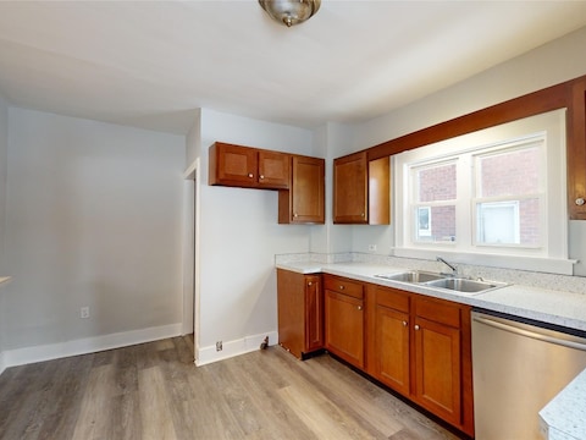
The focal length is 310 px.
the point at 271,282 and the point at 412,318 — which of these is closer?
the point at 412,318

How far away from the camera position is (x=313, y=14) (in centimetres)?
165

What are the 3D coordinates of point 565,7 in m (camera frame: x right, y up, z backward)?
(1.49, 1.15, -1.50)

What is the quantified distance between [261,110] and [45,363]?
3254 millimetres

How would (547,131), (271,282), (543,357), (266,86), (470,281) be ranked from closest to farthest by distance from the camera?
(543,357), (547,131), (470,281), (266,86), (271,282)

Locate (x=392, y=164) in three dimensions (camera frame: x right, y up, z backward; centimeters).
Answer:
(105, 58, -309)

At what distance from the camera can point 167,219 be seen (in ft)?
13.0

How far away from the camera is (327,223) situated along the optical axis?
344 cm

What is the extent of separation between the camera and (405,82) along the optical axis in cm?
242

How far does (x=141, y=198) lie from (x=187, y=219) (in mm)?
553

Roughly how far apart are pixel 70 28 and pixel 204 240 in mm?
1840

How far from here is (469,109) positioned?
2.30 metres

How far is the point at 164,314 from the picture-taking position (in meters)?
3.93

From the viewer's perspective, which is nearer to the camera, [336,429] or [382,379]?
[336,429]

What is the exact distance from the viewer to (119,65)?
2.39m

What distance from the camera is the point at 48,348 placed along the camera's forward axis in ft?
11.2

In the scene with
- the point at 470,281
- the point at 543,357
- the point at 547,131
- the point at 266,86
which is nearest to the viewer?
the point at 543,357

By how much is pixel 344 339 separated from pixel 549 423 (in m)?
2.24

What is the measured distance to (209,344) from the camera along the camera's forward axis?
10.3 feet

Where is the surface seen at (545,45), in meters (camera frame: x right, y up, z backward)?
(1.65, 1.14, -1.82)

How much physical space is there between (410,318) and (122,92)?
118 inches

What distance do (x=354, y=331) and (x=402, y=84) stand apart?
2.13 m

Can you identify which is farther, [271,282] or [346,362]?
[271,282]
